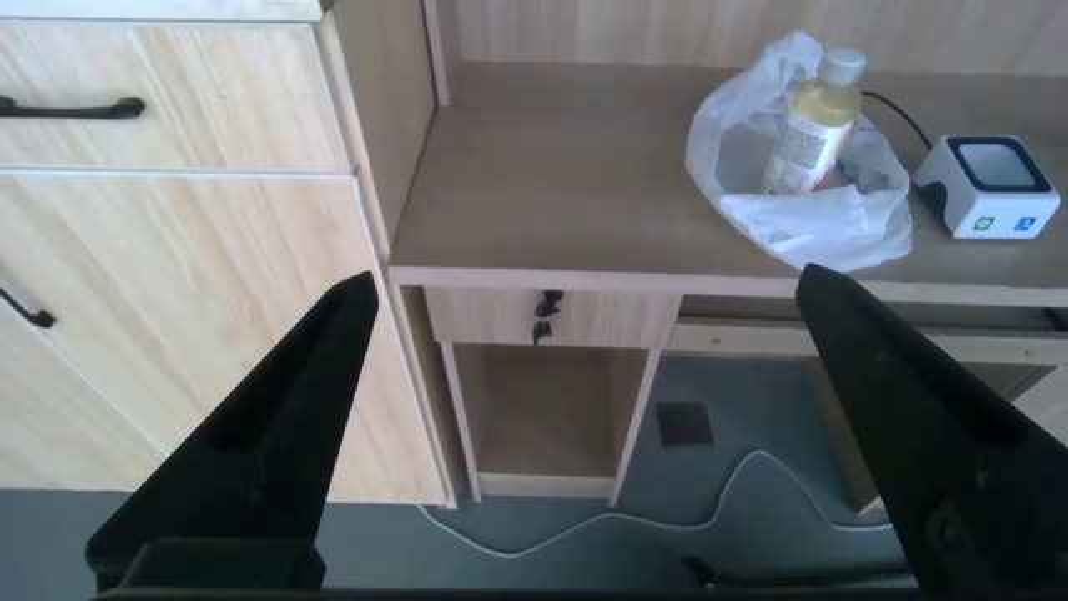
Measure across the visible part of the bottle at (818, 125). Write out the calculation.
Physical span ≈ 6.4 cm
Endpoints: (789, 113), (847, 138)
Span in the image = √((847 - 789)² + (138 - 113)²) = 63 px
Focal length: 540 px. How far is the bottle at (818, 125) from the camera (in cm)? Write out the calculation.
Distance = focal length × physical span / span in the image = 540 × 6.4 / 63 = 54.9 cm
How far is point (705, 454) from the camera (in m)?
1.152
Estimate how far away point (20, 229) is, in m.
0.532
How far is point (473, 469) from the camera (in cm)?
97.3
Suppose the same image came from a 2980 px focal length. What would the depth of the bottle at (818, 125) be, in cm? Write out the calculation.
Distance = focal length × physical span / span in the image = 2980 × 6.4 / 63 = 302.7 cm
